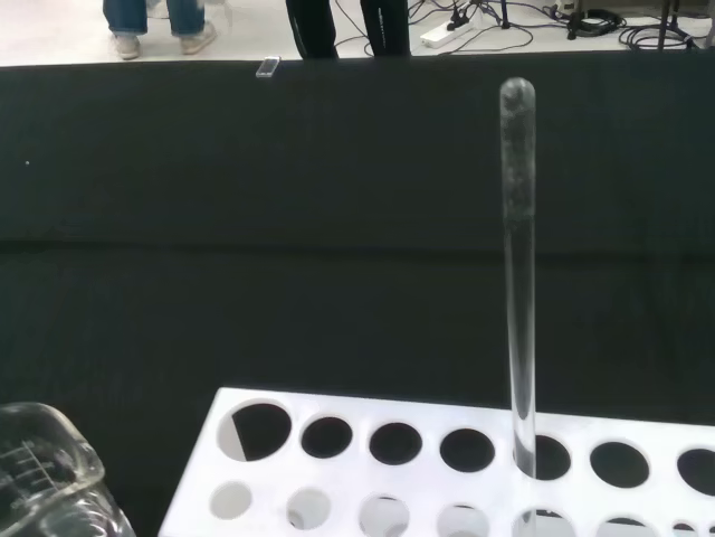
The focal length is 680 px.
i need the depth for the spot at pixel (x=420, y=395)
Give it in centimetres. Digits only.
39.9
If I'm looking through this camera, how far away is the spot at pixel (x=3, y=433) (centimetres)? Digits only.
29.7
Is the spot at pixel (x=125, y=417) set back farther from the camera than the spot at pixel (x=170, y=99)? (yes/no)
no
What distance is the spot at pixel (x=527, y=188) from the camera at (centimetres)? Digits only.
17.6
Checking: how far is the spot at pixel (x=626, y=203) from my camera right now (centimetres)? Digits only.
52.0
